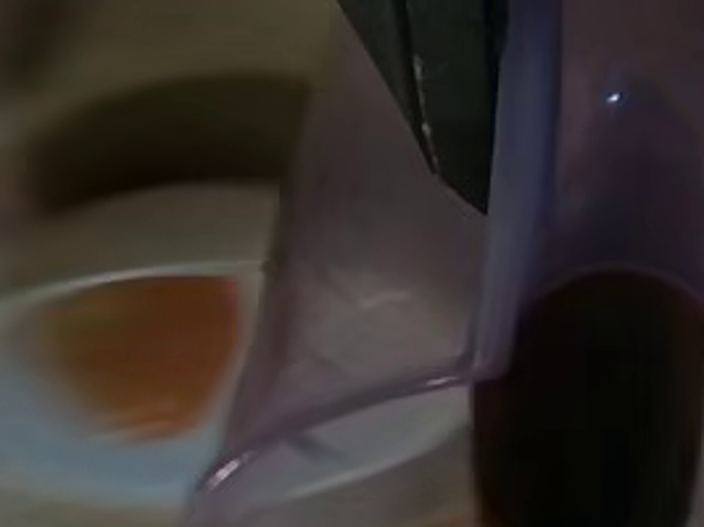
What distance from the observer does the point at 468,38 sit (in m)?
0.07

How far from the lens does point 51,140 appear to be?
27.2cm

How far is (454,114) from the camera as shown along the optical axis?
78mm

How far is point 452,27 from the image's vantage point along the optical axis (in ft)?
0.24

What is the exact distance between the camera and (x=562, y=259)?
7.8cm
